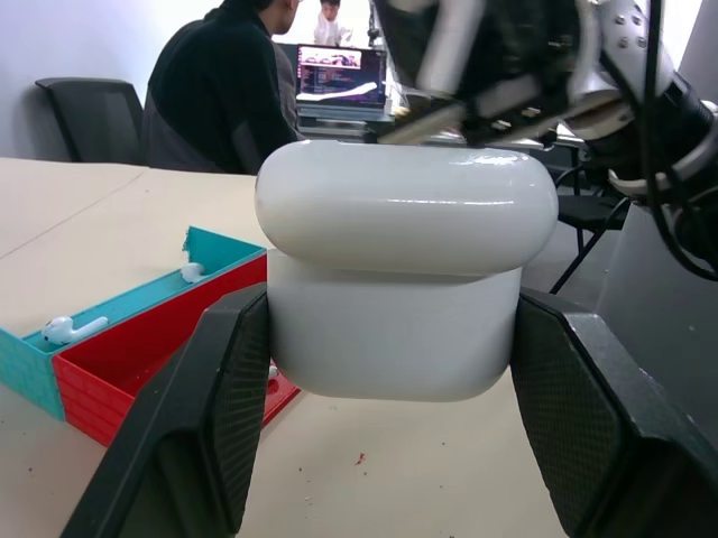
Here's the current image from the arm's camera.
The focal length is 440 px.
**Estimate the distance between the camera and the lid located at (406,210). In millimetres, please.**
Approximately 72 mm.

**ok so pixel (375,397) and pixel (342,467), which one is further away from the camera in this shot**
The farther one is pixel (342,467).

**Between pixel (79,363) and pixel (468,249), which is at greater depth?**
Pixel (79,363) lies farther out.

**Determine whether pixel (329,420) or pixel (297,478) is closer to the camera.**
Pretty sure it's pixel (297,478).

**how far is the lid located at (406,210) from pixel (375,397) in real life
In millimetres, please.**
Somewhere around 40 mm.

